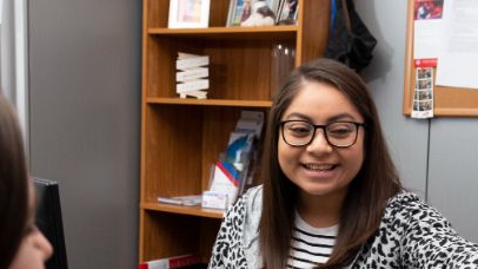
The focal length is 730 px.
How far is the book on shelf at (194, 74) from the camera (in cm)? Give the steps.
Endpoints: (175, 77), (209, 71)
True span ≈ 14.3 cm
Span in the image = √((209 − 175)² + (77 − 71)²) = 35 px
Depth = focal length × true span ÷ span in the image = 730 × 14.3 ÷ 35 = 298.3 cm
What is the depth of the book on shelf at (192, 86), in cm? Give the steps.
Endpoints: (176, 87), (209, 84)
True span ≈ 14.2 cm
Span in the image = √((209 − 176)² + (87 − 84)²) = 33 px
Depth = focal length × true span ÷ span in the image = 730 × 14.2 ÷ 33 = 314.1 cm
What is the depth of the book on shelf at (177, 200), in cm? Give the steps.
Endpoints: (157, 201), (201, 199)
True span ≈ 19.1 cm
Span in the image = √((201 − 157)² + (201 − 199)²) = 44 px
Depth = focal length × true span ÷ span in the image = 730 × 19.1 ÷ 44 = 316.9 cm
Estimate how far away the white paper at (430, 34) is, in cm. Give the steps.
Endpoints: (428, 0), (428, 59)
True span ≈ 22.5 cm
Span in the image = 59 − 0 = 59 px
Depth = focal length × true span ÷ span in the image = 730 × 22.5 ÷ 59 = 278.4 cm
